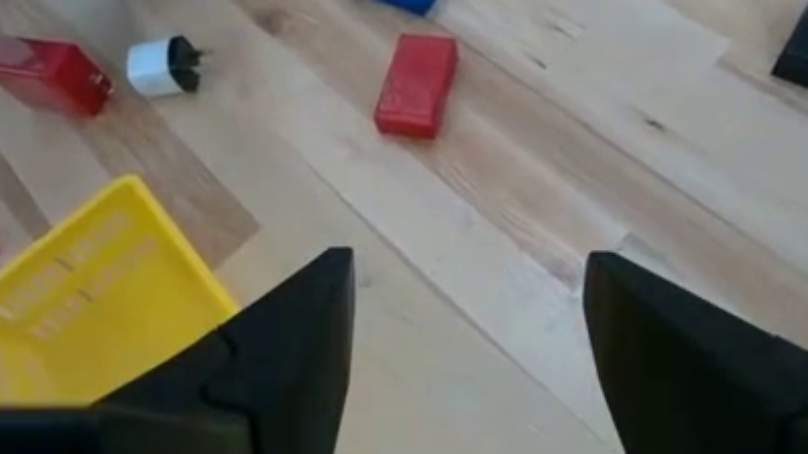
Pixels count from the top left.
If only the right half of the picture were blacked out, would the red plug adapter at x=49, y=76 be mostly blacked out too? No
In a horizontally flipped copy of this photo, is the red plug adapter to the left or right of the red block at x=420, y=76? Right
